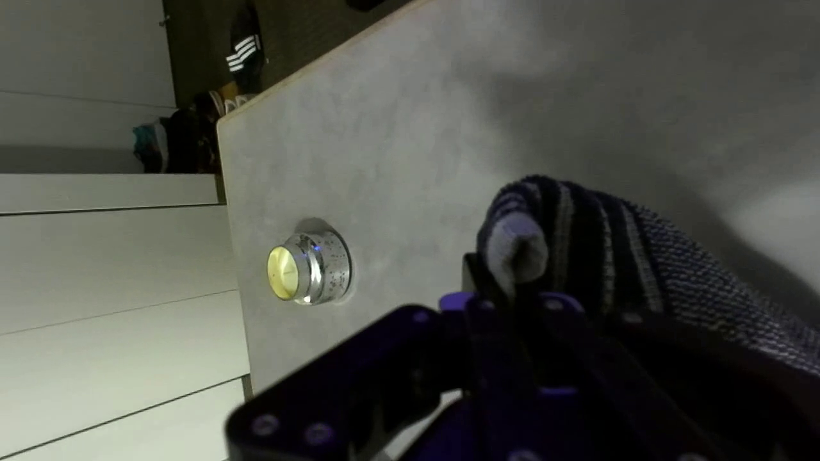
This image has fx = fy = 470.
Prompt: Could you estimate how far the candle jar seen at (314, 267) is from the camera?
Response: 48.1 centimetres

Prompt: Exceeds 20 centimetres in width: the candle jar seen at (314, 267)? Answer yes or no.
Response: no

